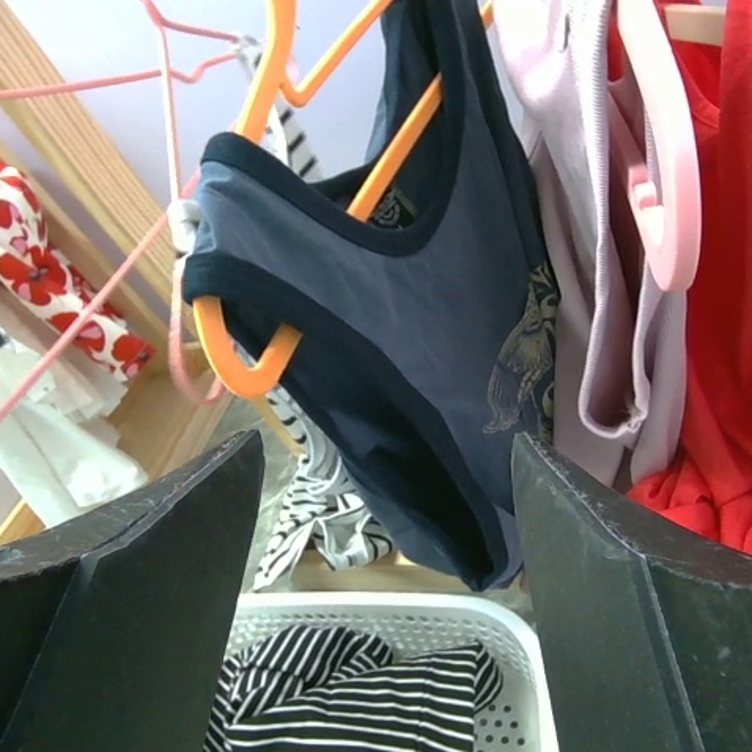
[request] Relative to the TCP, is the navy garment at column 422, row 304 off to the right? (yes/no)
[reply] yes
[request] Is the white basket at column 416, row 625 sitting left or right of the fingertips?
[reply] right
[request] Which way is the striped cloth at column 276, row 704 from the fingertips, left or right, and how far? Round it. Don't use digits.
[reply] nine centimetres left
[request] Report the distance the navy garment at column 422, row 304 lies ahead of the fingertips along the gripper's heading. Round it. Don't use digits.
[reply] eighteen centimetres
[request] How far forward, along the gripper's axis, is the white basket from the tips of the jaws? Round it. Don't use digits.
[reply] seven centimetres
